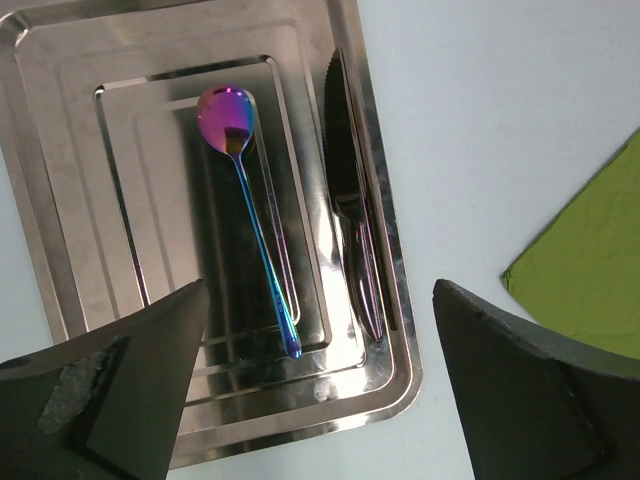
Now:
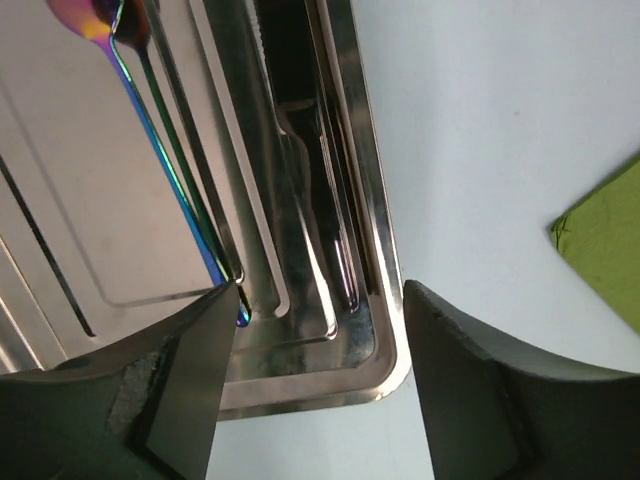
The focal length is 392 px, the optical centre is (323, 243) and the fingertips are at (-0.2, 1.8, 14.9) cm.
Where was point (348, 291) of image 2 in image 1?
[374, 326]
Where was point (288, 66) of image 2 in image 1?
[342, 174]
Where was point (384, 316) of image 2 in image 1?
[400, 344]
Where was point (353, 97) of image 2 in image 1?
[383, 193]
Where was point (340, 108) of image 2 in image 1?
[373, 200]
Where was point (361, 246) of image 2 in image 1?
[384, 291]
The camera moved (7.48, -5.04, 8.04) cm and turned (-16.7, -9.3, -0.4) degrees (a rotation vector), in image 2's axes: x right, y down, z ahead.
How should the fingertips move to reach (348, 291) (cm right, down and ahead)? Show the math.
Same point in image 1: (374, 326)
Lens distortion: small
With the camera's turn undone = (374, 326) rotated by (16.7, 9.3, 0.4) degrees = (439, 212)
Parallax in x = 439 − 348 = 91 px
Pixels from centre = 439 − 323 = 116 px
Depth = (focal length × move right − pixels from centre × move ahead) / parallax = (392 × 7.48 − 116 × 8.04) / 91 = (2932.16 − 932.64) / 91 = 1999.52 / 91 = 22.0 cm
Right of the camera = (x − centre x) × depth / focal length = (348 − 323) × 22.0 / 392 = 1.4 cm
Down from the camera = (y − centre y) × depth / focal length = (291 − 243) × 22.0 / 392 = 2.7 cm
Offset = (right, down, depth) − fingertips = (1.4, 2.7, 22.0) − (-0.2, 1.8, 14.9) = (1.6, 0.9, 7.1) cm
Would the fingertips close on that exact spot? no
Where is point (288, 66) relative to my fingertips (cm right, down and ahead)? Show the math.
Same point in image 1: (342, 174)
Lens distortion: small
With the camera's turn undone = (342, 174) rotated by (16.7, 9.3, 0.4) degrees = (414, 43)
Parallax in x = 414 − 288 = 126 px
Pixels from centre = 414 − 323 = 91 px
Depth = (focal length × move right − pixels from centre × move ahead) / parallax = (392 × 7.48 − 91 × 8.04) / 126 = (2932.16 − 731.64) / 126 = 2200.52 / 126 = 17.5 cm
Right of the camera = (x − centre x) × depth / focal length = (288 − 323) × 17.5 / 392 = -1.6 cm
Down from the camera = (y − centre y) × depth / focal length = (66 − 243) × 17.5 / 392 = -7.9 cm
Offset = (right, down, depth) − fingertips = (-1.6, -7.9, 17.5) − (-0.2, 1.8, 14.9) = (-1.4, -9.7, 2.6) cm
Would the fingertips close on that exact spot? no
